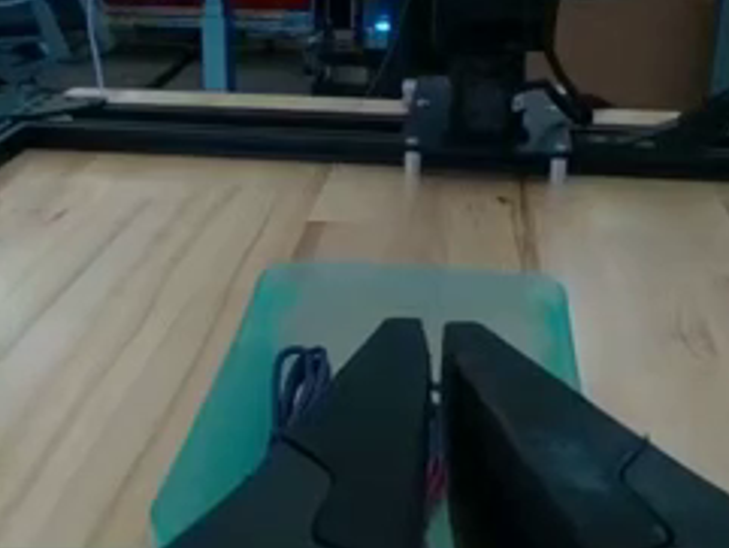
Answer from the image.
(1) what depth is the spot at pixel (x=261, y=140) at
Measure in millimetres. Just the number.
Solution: 762
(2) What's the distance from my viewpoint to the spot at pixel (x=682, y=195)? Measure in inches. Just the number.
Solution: 27.4
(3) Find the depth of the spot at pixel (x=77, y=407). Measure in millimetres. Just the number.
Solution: 443
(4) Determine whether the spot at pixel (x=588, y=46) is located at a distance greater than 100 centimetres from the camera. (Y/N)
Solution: Y.
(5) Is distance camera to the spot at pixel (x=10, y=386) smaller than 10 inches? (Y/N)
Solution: N.
